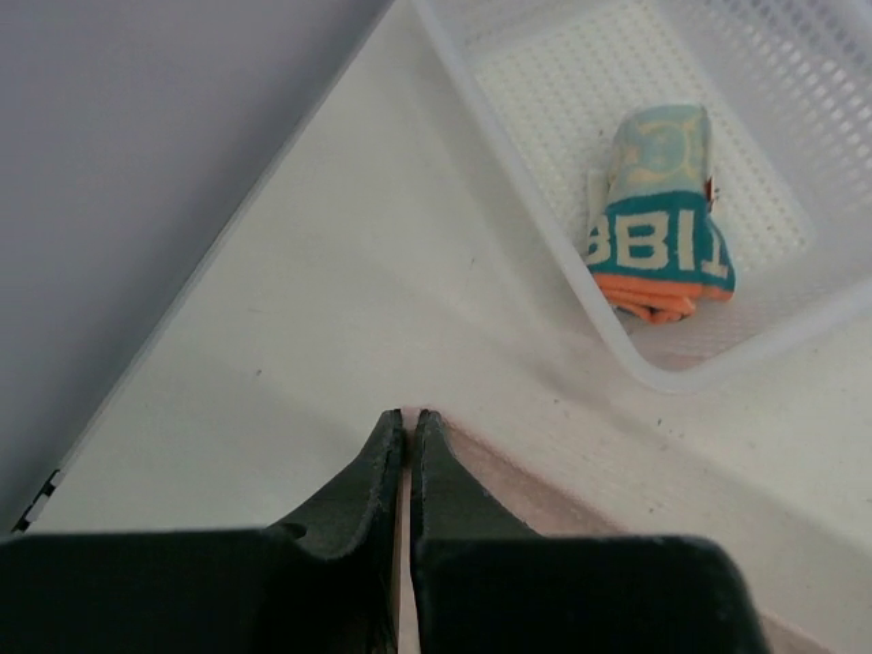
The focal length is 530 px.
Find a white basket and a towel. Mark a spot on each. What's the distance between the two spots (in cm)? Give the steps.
White basket: pixel (549, 74), depth ≈ 44.4 cm
Towel: pixel (658, 258), depth ≈ 34.9 cm
Offset across the image ≈ 17.6 cm
Depth offset = 44.4 - 34.9 = 9.5 cm
Straight-line distance = sqrt(offset across the image^2 + depth offset^2) = sqrt(17.6^2 + 9.5^2) = 20.0 cm
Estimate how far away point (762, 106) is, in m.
0.415
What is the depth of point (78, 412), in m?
0.398
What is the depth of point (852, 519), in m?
0.376
